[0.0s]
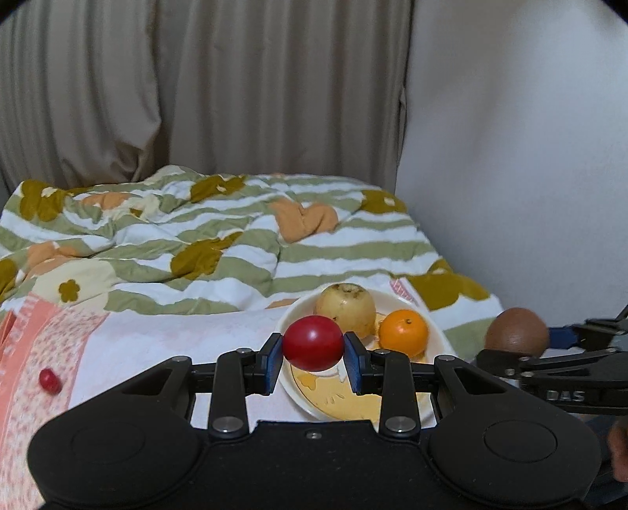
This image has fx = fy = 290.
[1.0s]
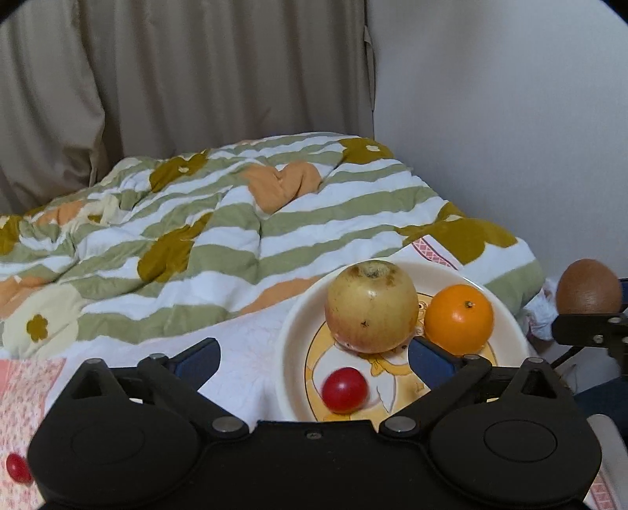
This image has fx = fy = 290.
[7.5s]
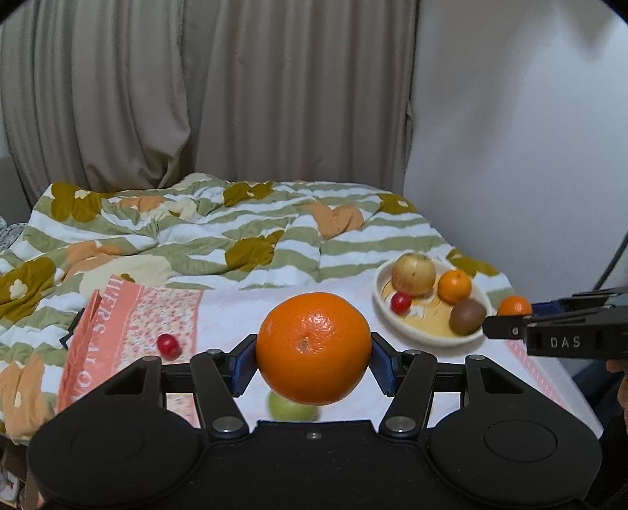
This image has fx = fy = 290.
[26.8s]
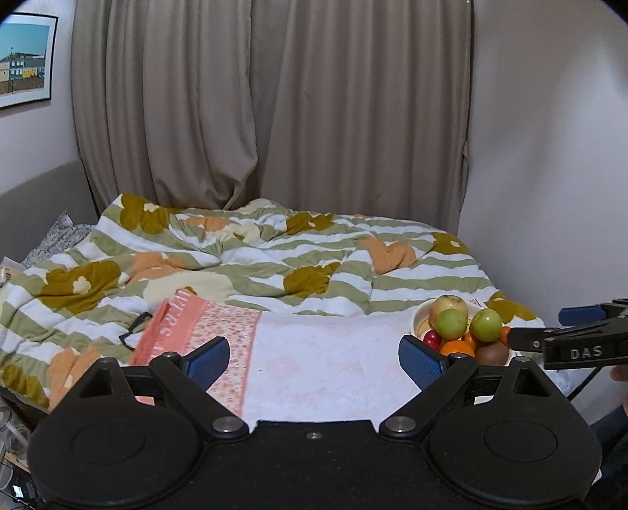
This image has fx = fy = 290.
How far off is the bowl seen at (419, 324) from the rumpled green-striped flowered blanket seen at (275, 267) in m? about 0.585 m
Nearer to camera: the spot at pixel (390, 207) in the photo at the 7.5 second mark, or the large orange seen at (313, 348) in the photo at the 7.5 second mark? the large orange seen at (313, 348) in the photo at the 7.5 second mark
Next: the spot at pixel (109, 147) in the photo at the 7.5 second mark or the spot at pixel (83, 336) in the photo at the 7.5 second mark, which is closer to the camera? the spot at pixel (83, 336) in the photo at the 7.5 second mark
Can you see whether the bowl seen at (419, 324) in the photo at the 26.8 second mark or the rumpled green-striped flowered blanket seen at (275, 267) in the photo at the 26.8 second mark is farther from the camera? the rumpled green-striped flowered blanket
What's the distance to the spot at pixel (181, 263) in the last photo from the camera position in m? about 0.949 m
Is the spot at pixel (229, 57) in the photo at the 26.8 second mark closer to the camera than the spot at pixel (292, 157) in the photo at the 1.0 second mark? no
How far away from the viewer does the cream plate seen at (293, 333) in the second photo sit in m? about 0.216 m
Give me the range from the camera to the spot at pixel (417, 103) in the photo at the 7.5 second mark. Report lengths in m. about 1.213 m
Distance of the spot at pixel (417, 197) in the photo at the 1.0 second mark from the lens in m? about 0.703 m
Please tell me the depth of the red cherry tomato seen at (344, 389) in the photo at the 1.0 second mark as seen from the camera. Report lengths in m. about 0.185 m
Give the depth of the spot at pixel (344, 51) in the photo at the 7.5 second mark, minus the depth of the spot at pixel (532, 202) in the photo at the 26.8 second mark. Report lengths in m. 0.218 m
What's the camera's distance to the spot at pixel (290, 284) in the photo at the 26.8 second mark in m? about 0.901 m
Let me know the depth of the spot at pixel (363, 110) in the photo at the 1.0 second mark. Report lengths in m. about 1.126 m
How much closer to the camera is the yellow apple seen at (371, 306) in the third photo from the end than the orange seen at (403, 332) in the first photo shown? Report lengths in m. 0.113 m
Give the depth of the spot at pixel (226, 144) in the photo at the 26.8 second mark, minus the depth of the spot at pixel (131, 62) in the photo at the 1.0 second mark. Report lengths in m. 0.530 m
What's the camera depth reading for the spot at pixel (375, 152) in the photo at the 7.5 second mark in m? about 1.491 m
